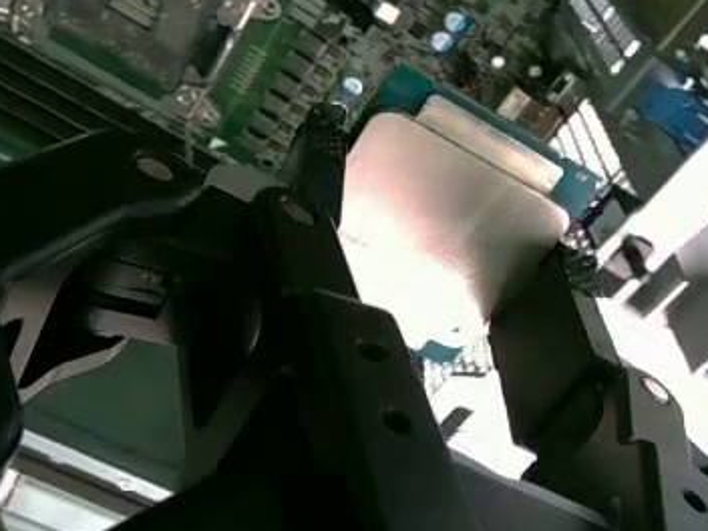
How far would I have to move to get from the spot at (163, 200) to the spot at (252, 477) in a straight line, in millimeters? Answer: 42 mm
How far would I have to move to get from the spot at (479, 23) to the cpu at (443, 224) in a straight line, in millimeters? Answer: 203 mm
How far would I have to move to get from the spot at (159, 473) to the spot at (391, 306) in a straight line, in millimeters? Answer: 149 mm
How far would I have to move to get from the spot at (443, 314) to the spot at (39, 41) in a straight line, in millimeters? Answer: 255 mm
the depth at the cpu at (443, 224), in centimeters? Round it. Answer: It's 14 cm away.
